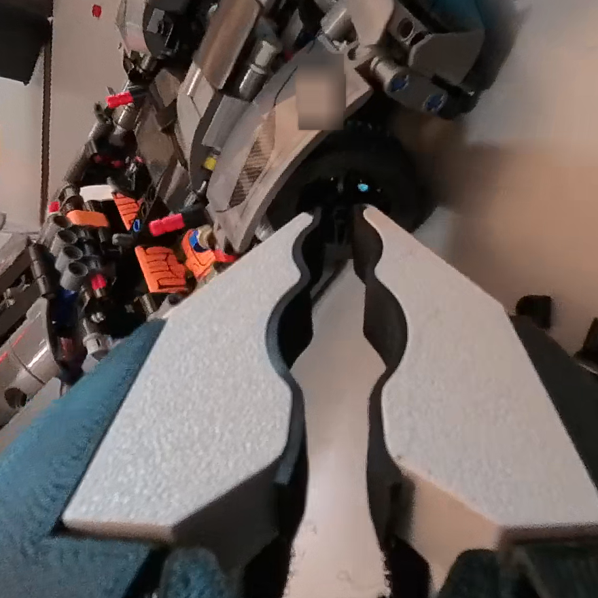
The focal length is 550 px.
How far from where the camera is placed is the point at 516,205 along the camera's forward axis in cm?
13.6

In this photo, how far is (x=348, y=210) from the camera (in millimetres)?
142

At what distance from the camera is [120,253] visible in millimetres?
213

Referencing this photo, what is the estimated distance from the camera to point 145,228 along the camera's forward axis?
0.209 m

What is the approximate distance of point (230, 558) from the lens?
2.89 inches

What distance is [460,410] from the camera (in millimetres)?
77

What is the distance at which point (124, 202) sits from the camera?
8.82 inches
